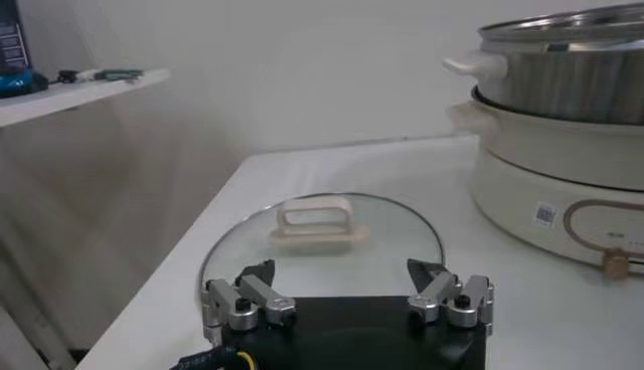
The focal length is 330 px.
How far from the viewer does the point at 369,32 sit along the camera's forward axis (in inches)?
25.07

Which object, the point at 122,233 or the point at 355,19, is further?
the point at 122,233

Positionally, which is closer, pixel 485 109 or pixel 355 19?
pixel 485 109

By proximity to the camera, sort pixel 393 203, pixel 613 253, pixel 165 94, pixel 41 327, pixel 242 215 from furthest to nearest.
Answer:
pixel 41 327, pixel 165 94, pixel 242 215, pixel 393 203, pixel 613 253

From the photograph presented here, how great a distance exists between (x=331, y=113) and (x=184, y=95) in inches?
12.88

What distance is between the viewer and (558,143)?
0.956 feet

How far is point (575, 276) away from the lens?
31.6 cm

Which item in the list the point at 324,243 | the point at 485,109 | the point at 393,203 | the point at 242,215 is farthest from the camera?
the point at 242,215

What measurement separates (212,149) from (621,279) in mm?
739

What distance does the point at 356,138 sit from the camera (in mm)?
736

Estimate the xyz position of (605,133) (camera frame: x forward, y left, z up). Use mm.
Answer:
(264, -227, 46)

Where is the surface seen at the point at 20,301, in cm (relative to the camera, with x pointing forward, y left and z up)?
(105.1, 96.2, -35.3)

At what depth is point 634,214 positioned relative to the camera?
27.5 cm

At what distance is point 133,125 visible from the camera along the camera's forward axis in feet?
2.539

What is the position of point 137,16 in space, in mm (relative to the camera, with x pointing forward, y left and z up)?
(666, 374, 352)

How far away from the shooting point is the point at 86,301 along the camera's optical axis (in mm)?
1068

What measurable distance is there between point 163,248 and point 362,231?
29.46 inches

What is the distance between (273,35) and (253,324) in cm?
62.6

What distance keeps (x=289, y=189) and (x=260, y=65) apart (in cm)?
28.6

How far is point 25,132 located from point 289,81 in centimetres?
67.4

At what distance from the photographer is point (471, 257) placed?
360 millimetres

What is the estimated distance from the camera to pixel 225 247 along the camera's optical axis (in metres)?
0.440
